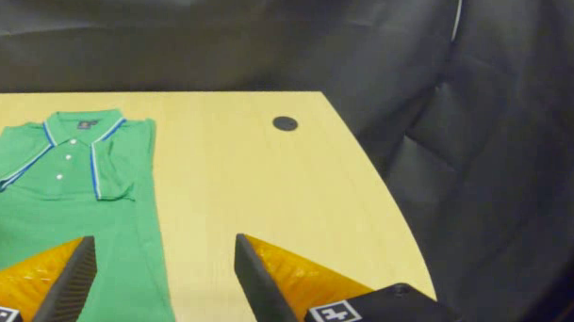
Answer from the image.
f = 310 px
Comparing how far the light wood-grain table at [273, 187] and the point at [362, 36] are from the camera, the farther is the point at [362, 36].
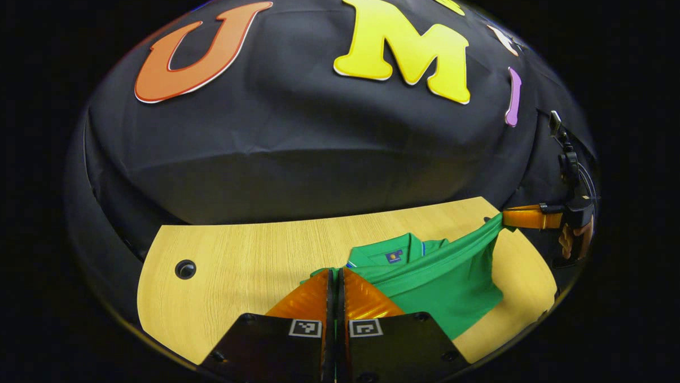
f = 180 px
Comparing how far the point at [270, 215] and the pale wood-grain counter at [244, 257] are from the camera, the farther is the point at [270, 215].
